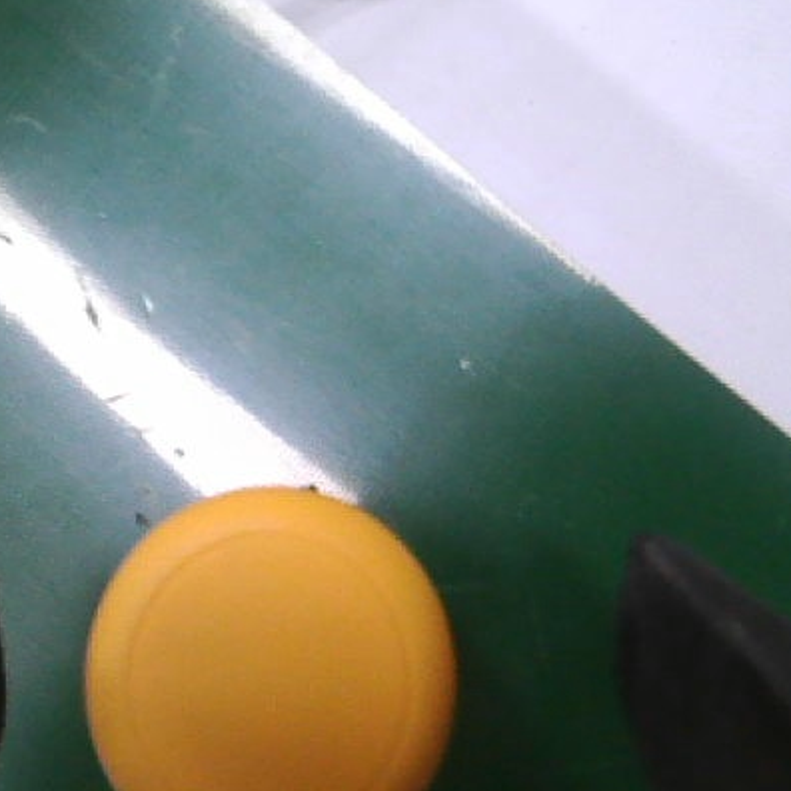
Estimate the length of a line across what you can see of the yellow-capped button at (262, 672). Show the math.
Actual size ≈ 4.6 cm
Edges: (88, 672), (454, 672)
Apparent size = 454 - 88 = 366 px
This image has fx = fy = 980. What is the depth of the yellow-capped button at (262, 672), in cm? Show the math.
Depth = focal length × actual size / apparent size = 980 × 4.6 / 366 = 12.3 cm
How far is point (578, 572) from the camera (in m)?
0.172
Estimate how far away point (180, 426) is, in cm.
17.8
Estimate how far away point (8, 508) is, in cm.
17.5
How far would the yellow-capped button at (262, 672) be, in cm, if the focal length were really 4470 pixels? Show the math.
Depth = focal length × actual size / apparent size = 4470 × 4.6 / 366 = 56.2 cm
